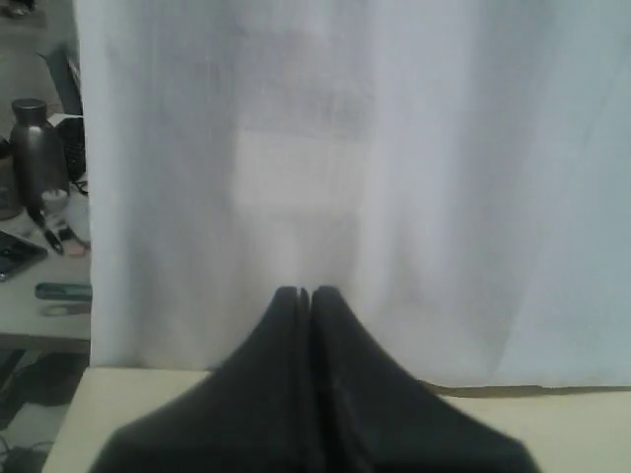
Out of the spot at pixel (x=500, y=274) and the dark bottle @ (x=36, y=147), the one further from the camera is the dark bottle @ (x=36, y=147).
Out of the spot at pixel (x=554, y=336) and the spot at pixel (x=305, y=53), the one further from the camera is the spot at pixel (x=554, y=336).
Out of the spot at pixel (x=193, y=273) and the spot at pixel (x=397, y=107), the one further from the camera is the spot at pixel (x=193, y=273).
Out of the spot at pixel (x=293, y=85) and the spot at pixel (x=589, y=282), the one further from the camera is the spot at pixel (x=589, y=282).
